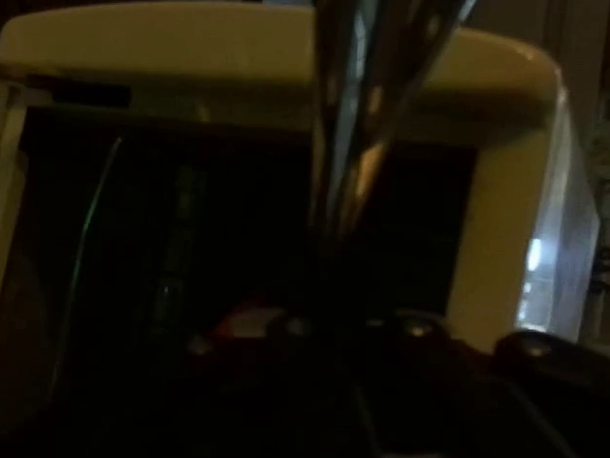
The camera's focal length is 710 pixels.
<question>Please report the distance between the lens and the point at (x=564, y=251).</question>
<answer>24.1 cm or so.</answer>
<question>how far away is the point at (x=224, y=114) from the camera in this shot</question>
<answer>I'd estimate 20.9 cm.</answer>
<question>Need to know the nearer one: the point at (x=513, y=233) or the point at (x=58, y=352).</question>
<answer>Closer: the point at (x=513, y=233)</answer>
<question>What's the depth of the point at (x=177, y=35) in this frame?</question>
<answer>I'd estimate 20.6 cm.</answer>
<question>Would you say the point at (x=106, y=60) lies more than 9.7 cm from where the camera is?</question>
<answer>Yes.</answer>
